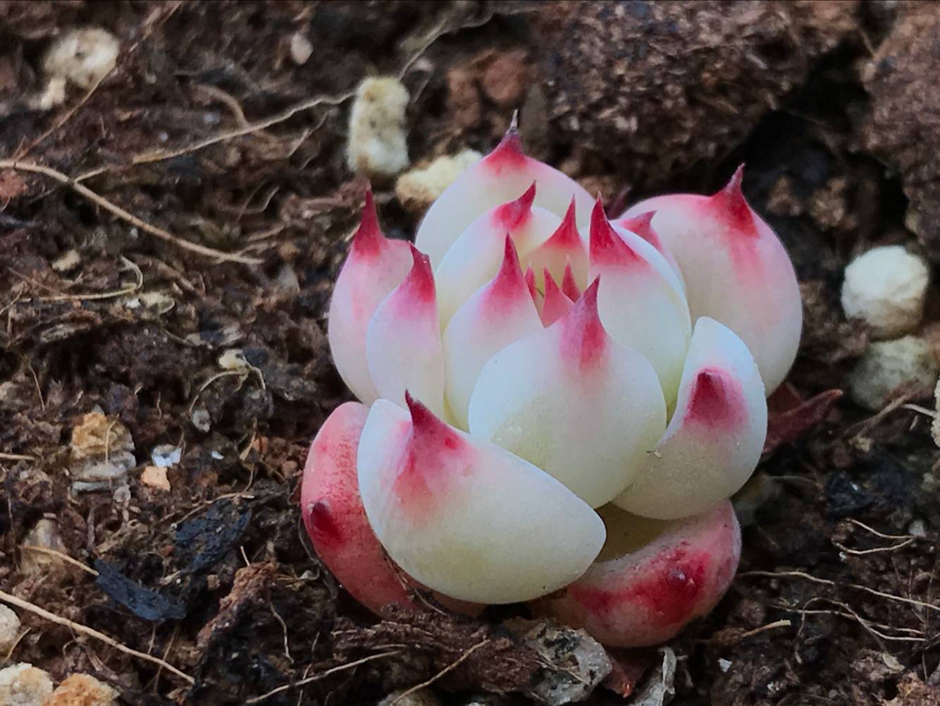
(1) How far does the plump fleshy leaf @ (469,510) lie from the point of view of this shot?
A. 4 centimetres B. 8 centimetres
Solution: B
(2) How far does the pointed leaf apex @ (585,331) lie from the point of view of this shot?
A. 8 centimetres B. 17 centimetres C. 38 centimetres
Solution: A
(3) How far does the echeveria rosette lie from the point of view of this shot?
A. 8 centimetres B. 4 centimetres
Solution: A
